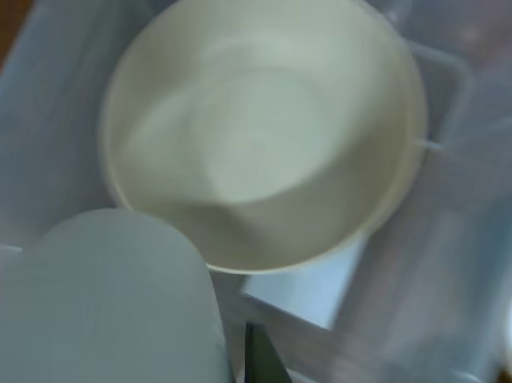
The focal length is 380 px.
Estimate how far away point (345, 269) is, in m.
0.30
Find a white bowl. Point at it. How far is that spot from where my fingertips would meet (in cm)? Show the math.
Where the fingertips would meet: at (222, 345), depth ≈ 9.5 cm
White bowl: at (264, 116), depth ≈ 29.2 cm
Forward = object depth − fingertip depth = 29.2 − 9.5 = 19.7 cm
Right of the fingertips ≈ 3.2 cm
Down from the fingertips ≈ -10.5 cm
Total distance = √(forward² + right² + down²) = √(19.7² + 3.2² + (-10.5)²) = 22.6 cm
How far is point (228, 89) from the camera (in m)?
0.30
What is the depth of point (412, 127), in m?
0.23
